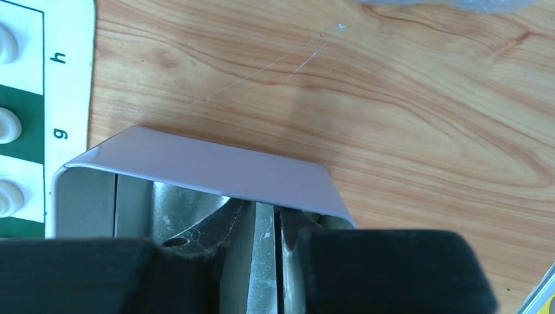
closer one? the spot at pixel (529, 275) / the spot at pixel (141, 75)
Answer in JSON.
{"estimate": "spot at pixel (141, 75)"}
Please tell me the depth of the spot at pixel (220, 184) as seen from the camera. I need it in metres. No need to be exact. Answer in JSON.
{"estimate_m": 0.11}
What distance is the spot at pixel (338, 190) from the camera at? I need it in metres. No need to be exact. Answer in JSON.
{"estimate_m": 0.16}
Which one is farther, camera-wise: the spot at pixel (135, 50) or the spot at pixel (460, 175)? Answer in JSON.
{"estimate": "spot at pixel (460, 175)"}
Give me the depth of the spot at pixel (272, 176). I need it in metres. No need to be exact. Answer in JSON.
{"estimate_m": 0.13}
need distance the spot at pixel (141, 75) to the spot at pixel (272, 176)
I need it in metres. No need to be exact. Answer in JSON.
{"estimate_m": 0.08}
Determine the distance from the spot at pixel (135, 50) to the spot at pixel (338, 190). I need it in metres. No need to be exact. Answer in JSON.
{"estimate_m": 0.13}
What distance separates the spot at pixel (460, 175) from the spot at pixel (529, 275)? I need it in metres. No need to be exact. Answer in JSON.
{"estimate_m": 0.10}
